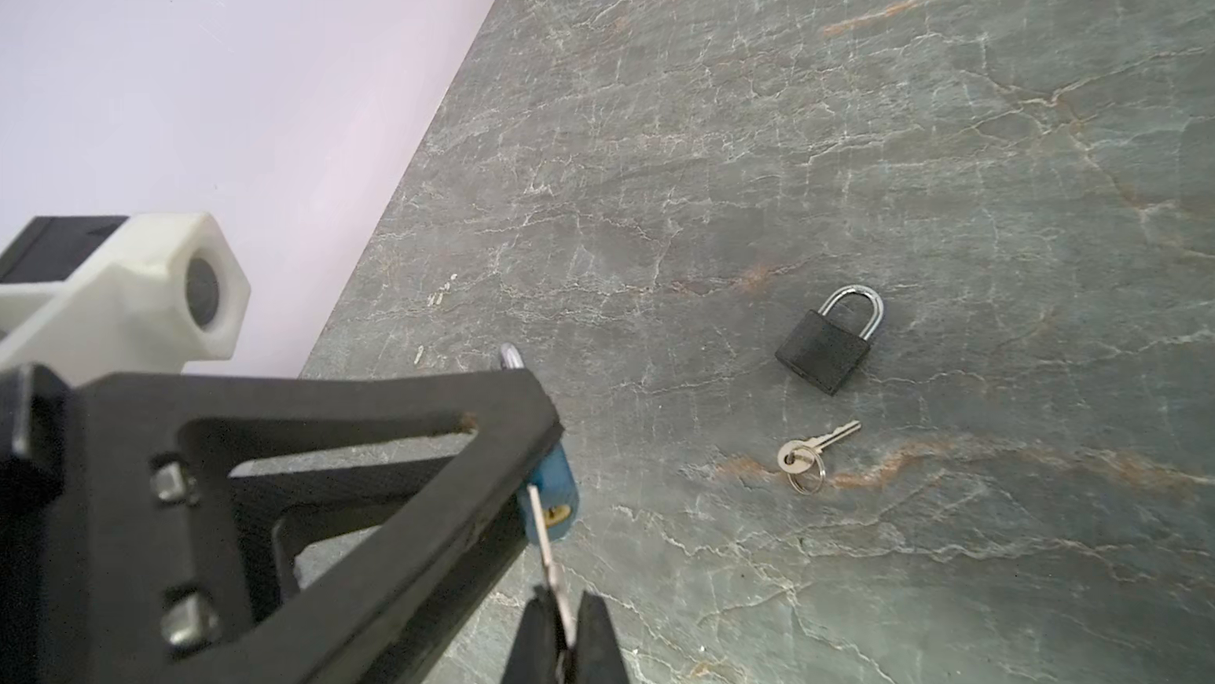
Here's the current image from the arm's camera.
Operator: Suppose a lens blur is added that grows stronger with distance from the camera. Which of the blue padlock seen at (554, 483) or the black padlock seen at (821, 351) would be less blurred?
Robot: the blue padlock
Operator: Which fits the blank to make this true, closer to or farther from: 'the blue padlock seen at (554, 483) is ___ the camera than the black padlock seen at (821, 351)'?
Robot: closer to
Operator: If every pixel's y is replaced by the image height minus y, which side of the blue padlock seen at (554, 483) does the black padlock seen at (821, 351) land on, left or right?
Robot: right
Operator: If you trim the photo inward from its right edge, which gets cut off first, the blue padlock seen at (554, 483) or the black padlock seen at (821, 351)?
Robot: the black padlock
